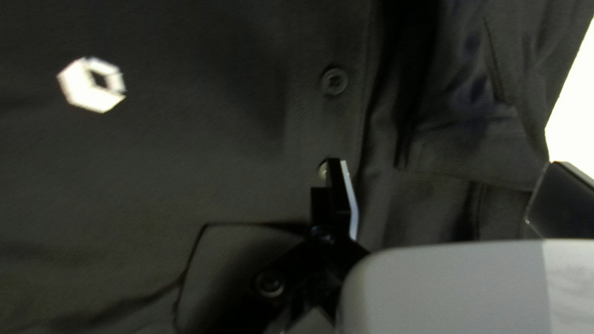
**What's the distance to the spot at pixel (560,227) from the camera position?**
approx. 0.130 m

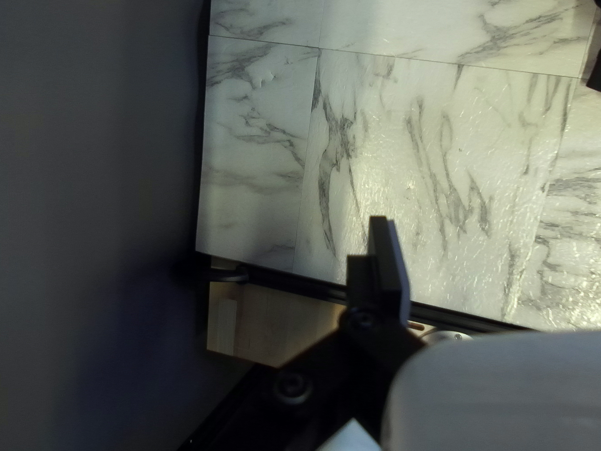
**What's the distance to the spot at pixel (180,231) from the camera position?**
approx. 0.687 m

